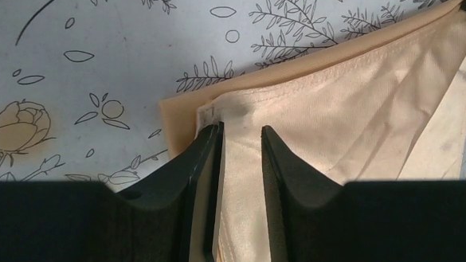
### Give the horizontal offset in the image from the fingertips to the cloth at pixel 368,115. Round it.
right 0.08 meters

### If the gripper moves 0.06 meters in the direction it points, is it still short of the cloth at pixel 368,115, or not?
no

